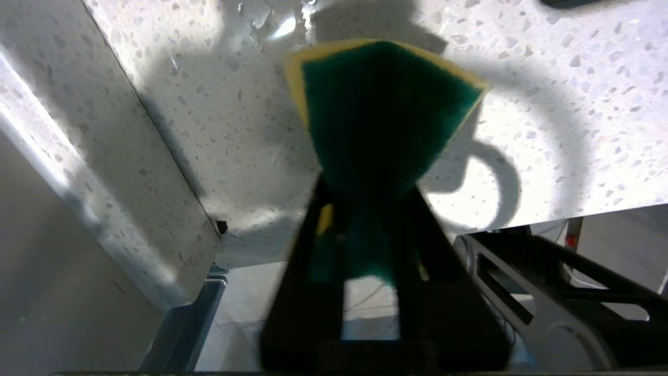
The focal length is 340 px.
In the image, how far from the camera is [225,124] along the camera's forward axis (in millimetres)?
152

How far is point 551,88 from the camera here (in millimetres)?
134

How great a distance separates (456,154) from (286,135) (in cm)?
7.8

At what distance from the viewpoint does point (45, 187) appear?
11.4cm

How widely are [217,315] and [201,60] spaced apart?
21.0 centimetres

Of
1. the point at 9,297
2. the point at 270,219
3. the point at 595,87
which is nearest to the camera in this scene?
the point at 9,297

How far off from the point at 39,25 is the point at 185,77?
0.152 feet

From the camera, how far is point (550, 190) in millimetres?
161

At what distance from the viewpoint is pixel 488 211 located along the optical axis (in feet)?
0.558

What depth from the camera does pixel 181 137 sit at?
0.156m

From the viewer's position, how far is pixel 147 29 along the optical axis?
0.429 feet

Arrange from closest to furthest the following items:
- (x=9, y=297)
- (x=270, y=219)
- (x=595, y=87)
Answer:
(x=9, y=297)
(x=595, y=87)
(x=270, y=219)

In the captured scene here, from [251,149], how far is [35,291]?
0.302 feet

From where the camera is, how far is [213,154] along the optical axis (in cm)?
16.1

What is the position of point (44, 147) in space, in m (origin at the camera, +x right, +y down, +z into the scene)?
(-0.096, -0.015, 0.111)

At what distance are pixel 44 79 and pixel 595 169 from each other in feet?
0.715

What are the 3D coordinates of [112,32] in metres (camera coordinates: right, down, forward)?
(-0.087, -0.063, 0.132)

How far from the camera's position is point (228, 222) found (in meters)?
0.184

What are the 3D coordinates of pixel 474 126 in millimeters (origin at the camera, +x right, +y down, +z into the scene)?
(60, -28, 145)

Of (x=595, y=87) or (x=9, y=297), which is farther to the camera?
(x=595, y=87)

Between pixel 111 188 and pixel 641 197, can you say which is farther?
pixel 641 197

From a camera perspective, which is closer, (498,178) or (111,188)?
(111,188)

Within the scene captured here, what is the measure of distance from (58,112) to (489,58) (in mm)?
153
